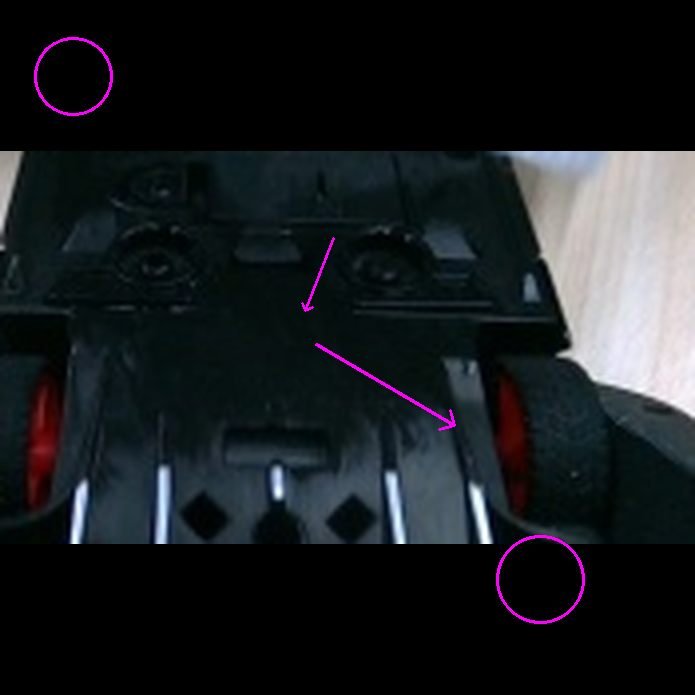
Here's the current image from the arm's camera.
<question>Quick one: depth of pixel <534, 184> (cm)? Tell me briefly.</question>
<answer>Around 16.2 centimeters.</answer>
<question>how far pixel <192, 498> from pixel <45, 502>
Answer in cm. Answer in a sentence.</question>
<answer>It comes to 1.3 centimeters.</answer>
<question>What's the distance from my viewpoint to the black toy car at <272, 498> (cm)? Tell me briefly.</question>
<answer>Depth: 7.5 centimeters.</answer>
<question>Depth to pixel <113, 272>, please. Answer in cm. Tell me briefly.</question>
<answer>8.9 centimeters or so.</answer>
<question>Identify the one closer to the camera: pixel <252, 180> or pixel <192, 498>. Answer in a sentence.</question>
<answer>It looks like pixel <192, 498> is nearer.</answer>
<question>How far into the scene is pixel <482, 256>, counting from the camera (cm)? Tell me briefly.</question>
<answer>Roughly 9.8 centimeters.</answer>
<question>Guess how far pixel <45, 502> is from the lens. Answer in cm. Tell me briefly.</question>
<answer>Maybe 7.3 centimeters.</answer>
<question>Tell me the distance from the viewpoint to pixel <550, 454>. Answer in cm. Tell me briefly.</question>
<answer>Somewhere near 8.3 centimeters.</answer>
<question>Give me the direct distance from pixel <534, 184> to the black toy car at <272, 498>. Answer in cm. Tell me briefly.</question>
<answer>Around 10.4 centimeters.</answer>
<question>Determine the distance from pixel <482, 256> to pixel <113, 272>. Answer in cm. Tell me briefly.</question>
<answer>About 4.0 centimeters, straight-line.</answer>
